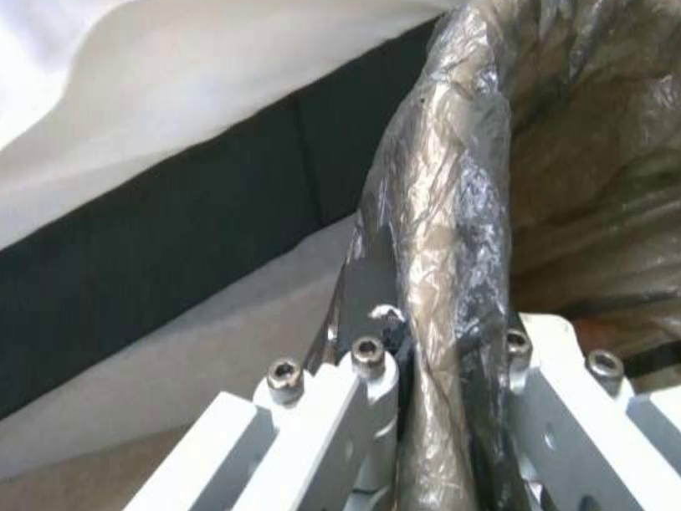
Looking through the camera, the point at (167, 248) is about 0.325 m away.
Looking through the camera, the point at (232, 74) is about 0.260 m away.
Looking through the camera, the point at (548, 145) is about 0.193 m away.
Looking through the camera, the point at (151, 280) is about 0.330 m away.
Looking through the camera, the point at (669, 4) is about 0.160 m away.
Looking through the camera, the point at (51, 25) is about 0.194 m away.
